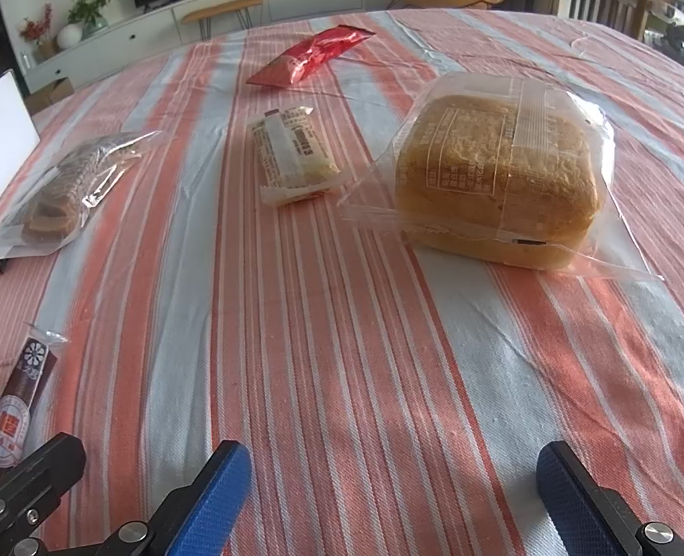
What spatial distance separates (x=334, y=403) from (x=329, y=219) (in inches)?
3.50

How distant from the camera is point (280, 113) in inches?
9.44

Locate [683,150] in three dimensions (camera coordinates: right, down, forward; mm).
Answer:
(247, -107, 221)

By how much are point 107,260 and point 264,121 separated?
0.393ft

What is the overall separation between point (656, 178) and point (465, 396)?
19.7 centimetres

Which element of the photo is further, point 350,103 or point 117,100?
point 117,100

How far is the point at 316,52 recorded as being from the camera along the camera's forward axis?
313 mm

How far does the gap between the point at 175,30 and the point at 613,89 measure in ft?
8.81

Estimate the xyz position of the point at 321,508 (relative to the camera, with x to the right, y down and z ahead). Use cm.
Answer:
(-0.7, 6.4, 10.3)

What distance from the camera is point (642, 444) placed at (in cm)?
9.9

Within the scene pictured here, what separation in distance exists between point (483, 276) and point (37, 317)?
214 millimetres

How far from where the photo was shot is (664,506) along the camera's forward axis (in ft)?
0.27

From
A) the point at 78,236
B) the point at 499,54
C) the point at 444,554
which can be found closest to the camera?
the point at 444,554

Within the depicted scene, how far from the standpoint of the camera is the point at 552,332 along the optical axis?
133 mm

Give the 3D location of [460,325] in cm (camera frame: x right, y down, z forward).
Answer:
(4.1, 1.6, 14.0)

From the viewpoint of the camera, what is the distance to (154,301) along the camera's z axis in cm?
16.6

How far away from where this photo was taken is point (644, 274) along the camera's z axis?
0.15 meters

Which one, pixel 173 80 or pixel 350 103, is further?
pixel 173 80

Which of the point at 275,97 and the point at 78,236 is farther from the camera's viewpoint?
the point at 275,97

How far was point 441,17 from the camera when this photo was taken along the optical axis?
18.15 inches

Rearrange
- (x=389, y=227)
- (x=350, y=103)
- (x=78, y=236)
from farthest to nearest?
(x=350, y=103), (x=78, y=236), (x=389, y=227)

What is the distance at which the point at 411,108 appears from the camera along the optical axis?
25.8 cm

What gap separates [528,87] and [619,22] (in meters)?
1.99
